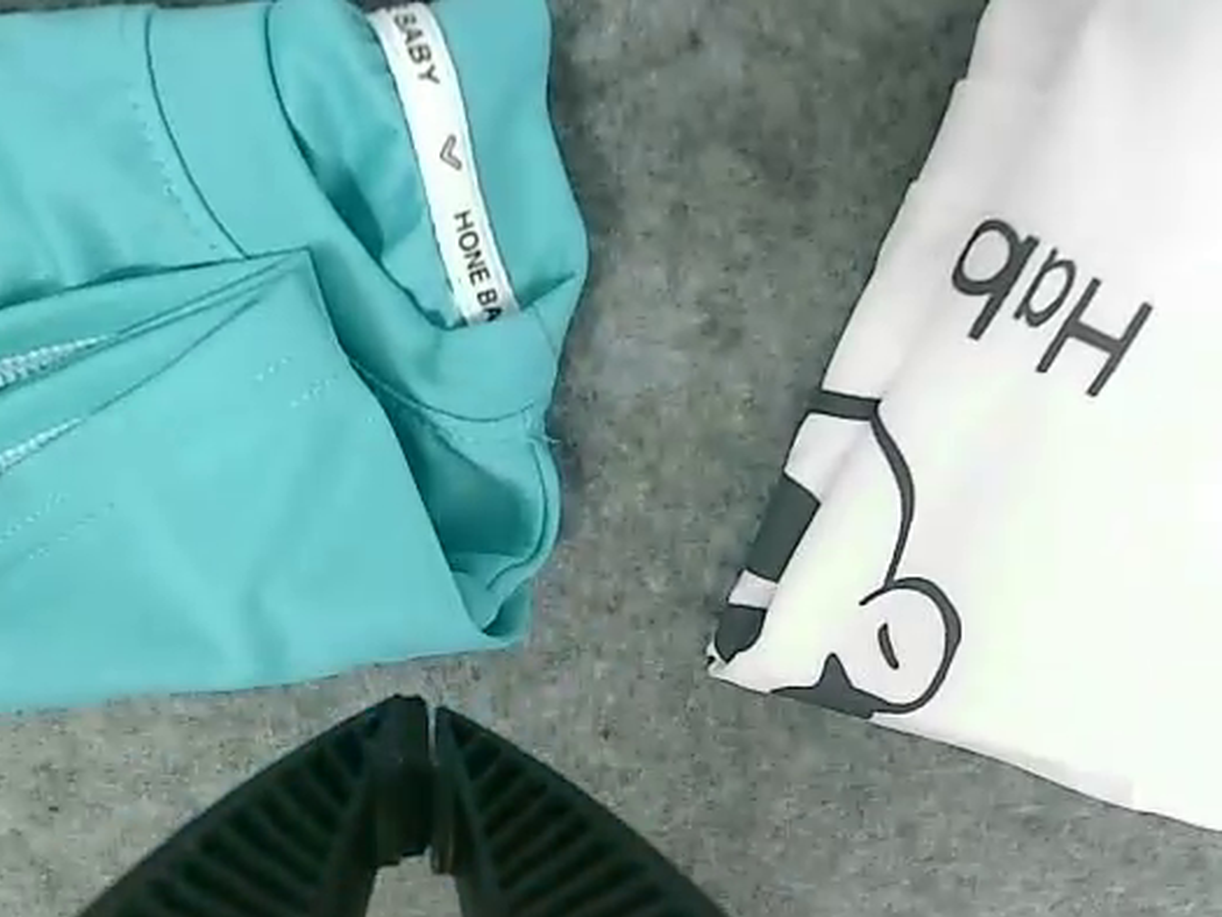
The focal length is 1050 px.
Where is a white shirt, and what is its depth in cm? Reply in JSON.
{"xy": [990, 466], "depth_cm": 20.2}
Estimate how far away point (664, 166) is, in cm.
19.7
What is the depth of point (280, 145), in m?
0.179
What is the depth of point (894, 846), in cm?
25.3
